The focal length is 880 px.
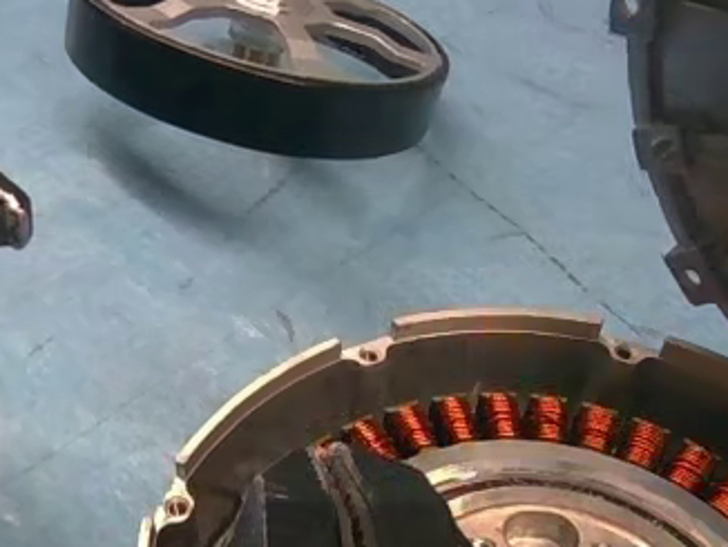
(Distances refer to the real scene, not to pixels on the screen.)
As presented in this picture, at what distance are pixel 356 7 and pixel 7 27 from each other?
0.335 ft

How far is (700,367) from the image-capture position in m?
0.128

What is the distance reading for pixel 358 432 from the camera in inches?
4.79

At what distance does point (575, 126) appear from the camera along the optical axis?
9.57 inches

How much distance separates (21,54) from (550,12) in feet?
0.541

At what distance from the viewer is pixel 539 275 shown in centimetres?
19.3

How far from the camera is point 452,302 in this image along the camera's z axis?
18.4 centimetres

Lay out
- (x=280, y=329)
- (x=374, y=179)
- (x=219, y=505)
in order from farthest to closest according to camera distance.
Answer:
(x=374, y=179)
(x=280, y=329)
(x=219, y=505)

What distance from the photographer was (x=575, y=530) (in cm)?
11.1

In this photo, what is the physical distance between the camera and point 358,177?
21.3cm

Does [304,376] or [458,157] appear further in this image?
[458,157]

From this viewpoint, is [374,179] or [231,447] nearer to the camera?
[231,447]

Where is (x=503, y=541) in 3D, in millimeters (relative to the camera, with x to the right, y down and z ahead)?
(17, 33, 109)

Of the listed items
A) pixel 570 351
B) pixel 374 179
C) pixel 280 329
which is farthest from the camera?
pixel 374 179

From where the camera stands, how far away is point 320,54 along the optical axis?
20.8 cm

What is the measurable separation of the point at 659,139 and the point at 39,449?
0.342 ft

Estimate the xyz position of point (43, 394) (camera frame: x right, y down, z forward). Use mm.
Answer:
(-57, 21, 151)

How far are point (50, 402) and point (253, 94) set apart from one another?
2.84 inches

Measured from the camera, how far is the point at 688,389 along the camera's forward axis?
0.423 feet

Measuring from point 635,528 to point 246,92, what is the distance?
0.109 meters

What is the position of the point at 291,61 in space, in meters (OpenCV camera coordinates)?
(-0.016, -0.046, 0.198)

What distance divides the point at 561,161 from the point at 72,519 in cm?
14.9

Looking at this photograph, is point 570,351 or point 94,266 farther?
point 94,266
